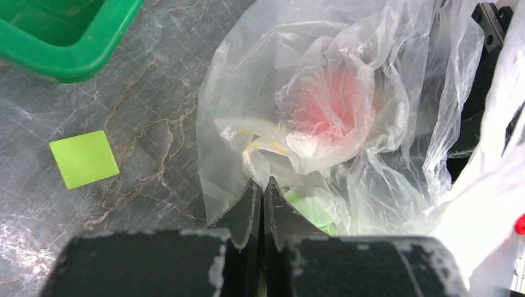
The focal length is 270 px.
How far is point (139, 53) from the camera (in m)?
0.18
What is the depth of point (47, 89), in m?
0.15
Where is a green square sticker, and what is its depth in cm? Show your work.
Position in the image: (82, 154)
Edge pixels: (77, 136), (92, 182)
Span in pixels = √((92 - 77)² + (182 - 136)²) = 48 px
True span ≈ 2.4 cm
Distance = focal length × true span / span in pixels = 270 × 2.4 / 48 = 13.5 cm
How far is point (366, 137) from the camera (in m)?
0.19
